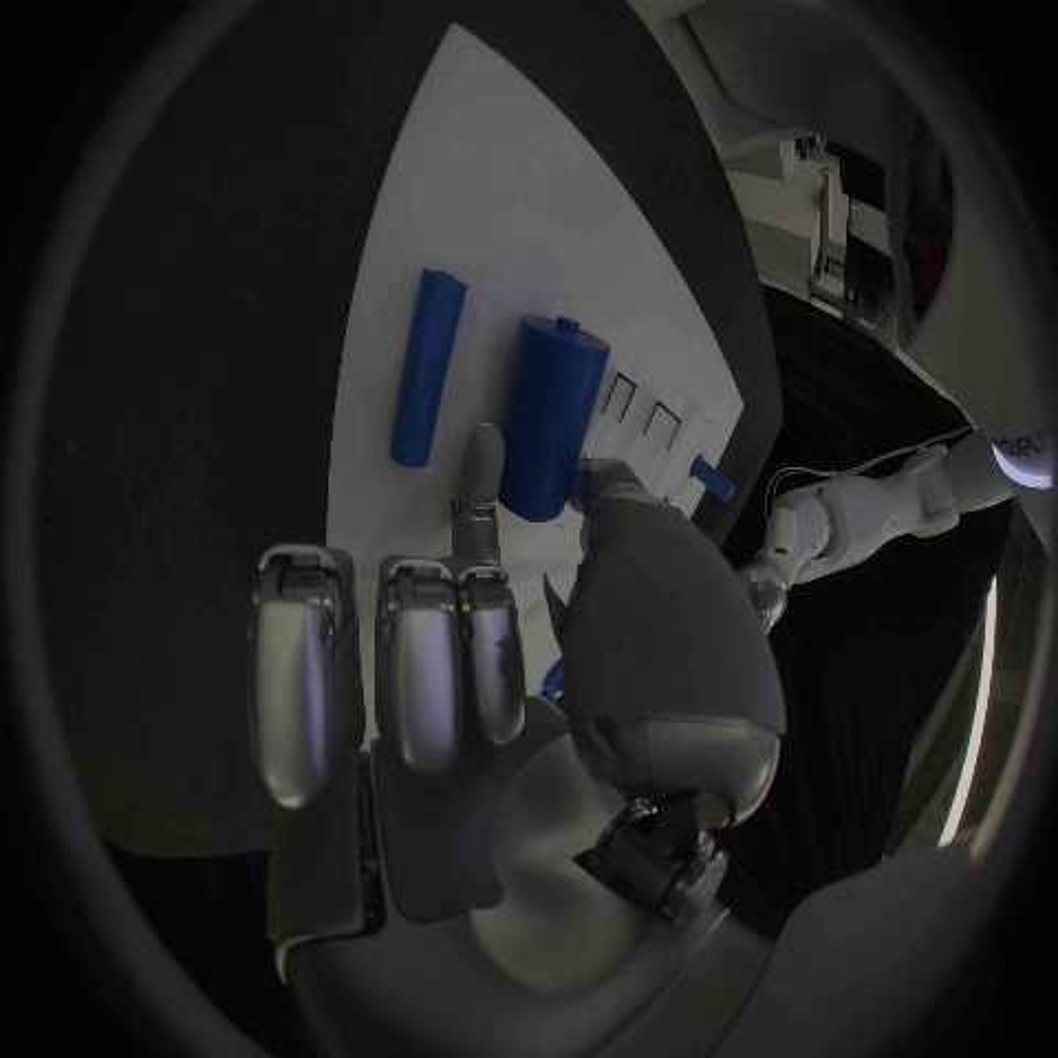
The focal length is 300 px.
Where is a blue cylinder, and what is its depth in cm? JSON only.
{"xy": [560, 369], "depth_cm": 9.9}
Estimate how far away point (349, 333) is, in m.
0.080
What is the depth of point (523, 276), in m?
0.103
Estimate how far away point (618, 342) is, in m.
0.146
